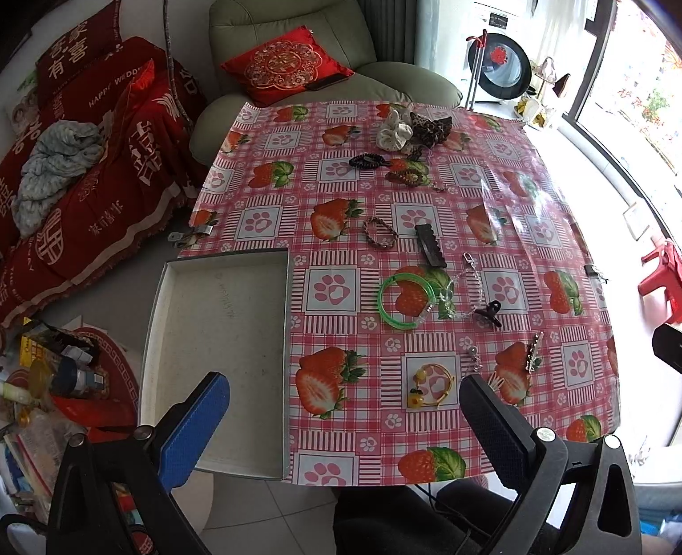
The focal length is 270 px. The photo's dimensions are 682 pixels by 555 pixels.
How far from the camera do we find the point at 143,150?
28.90 inches

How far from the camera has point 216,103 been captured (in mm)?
835

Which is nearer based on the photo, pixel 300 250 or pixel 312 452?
pixel 312 452

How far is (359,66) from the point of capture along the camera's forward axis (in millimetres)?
1056

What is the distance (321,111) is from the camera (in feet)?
1.967

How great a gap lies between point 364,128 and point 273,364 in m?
0.514

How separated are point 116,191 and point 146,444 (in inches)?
46.41

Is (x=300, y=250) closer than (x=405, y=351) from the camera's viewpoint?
No

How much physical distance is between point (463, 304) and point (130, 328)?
1256 mm

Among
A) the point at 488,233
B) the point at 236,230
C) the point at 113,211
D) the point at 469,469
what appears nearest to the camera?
the point at 469,469

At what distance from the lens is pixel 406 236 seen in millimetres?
403

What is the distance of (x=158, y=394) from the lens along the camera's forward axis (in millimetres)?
300

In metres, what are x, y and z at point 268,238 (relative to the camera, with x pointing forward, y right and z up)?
(0.418, -0.113, 0.062)

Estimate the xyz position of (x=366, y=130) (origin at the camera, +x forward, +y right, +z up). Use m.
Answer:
(0.545, 0.055, 0.325)

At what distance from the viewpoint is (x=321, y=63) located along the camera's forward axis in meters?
0.872

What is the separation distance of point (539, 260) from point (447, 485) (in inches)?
28.32

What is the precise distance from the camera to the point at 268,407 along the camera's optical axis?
0.293m

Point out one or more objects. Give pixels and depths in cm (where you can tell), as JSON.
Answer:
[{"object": "yellow bracelet", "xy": [431, 385]}, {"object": "red-covered sofa", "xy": [73, 178]}, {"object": "empty white tray", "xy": [220, 330], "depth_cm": 34.2}, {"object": "clear bead chain", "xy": [462, 287]}, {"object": "strawberry-and-paw cloth", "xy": [558, 241], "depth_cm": 39.0}, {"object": "braided bracelet", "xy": [379, 232]}]
